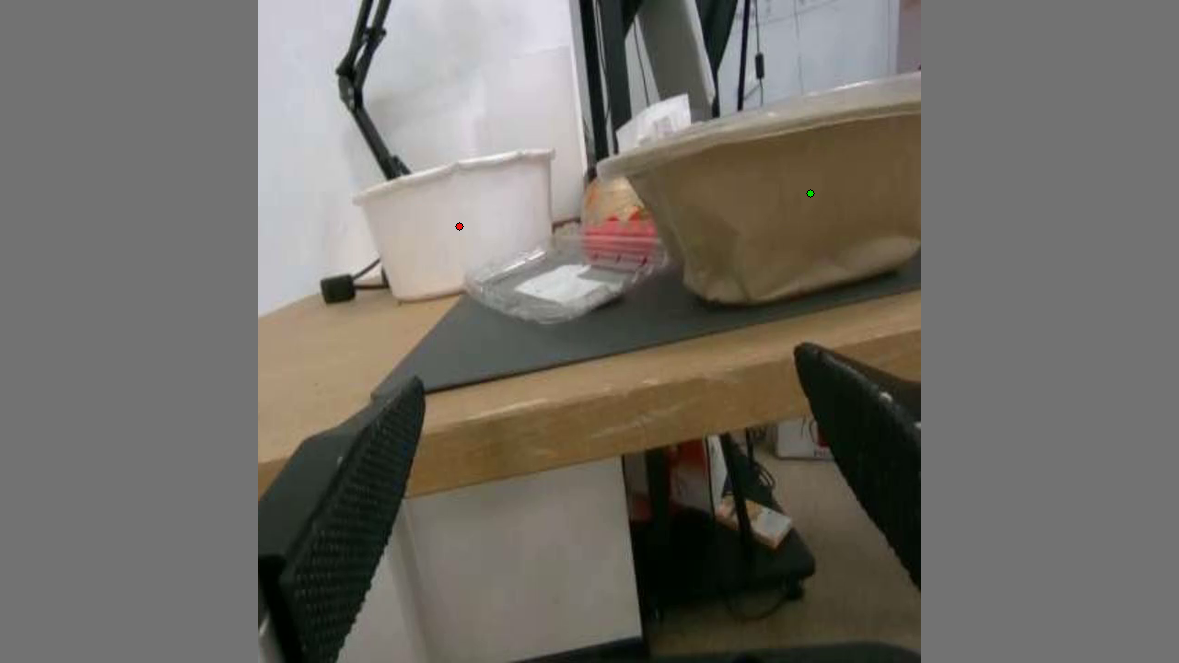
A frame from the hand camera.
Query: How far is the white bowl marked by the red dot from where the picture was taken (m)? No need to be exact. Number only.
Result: 0.44
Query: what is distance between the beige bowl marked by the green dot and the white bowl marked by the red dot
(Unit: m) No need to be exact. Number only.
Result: 0.33
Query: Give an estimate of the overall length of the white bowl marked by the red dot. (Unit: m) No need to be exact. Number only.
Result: 0.19
